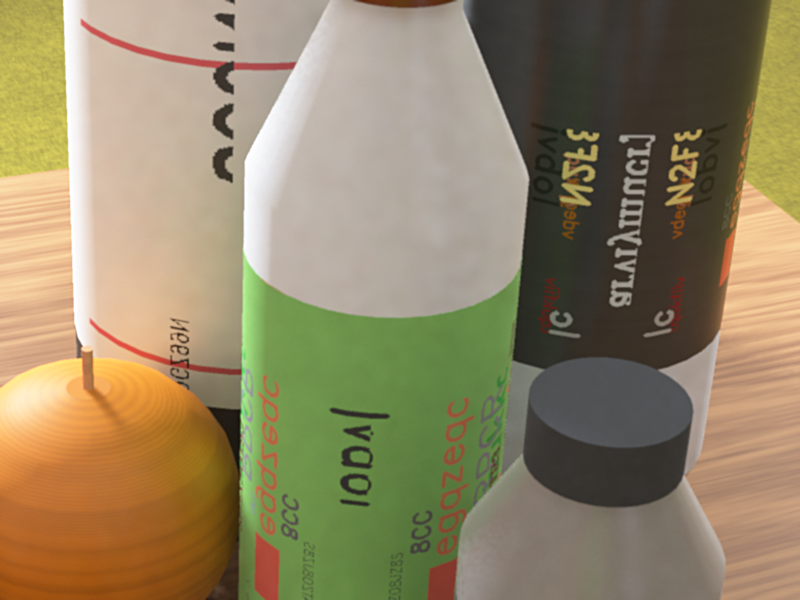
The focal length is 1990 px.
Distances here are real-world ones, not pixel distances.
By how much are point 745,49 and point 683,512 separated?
0.149 m

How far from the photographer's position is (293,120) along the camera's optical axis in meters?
0.389

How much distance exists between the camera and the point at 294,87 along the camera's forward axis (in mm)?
391

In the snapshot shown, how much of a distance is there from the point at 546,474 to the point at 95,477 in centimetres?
11.4

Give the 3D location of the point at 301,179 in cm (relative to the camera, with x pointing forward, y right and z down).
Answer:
(38.6, -1.9, -2.3)

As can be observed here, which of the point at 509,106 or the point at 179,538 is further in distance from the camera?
the point at 509,106

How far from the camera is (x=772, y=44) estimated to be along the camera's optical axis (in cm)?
249.8

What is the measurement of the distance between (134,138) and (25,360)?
137 mm

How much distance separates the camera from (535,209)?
0.483m

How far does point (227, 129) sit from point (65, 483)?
0.086 m

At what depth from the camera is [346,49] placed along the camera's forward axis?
380mm

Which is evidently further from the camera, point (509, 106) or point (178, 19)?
point (509, 106)

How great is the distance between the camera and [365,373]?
0.397 m

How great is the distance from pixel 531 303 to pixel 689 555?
0.141 m

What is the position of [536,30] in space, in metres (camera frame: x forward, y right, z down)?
(0.462, 0.032, -0.063)

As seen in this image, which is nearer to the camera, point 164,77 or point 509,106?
point 164,77

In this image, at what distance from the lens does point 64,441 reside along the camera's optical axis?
16.92 inches

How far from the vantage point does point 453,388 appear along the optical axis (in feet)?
1.325

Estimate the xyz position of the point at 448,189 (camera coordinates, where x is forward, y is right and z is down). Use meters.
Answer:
(0.383, 0.009, -0.021)

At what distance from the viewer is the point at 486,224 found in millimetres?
389

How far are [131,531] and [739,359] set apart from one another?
229 millimetres
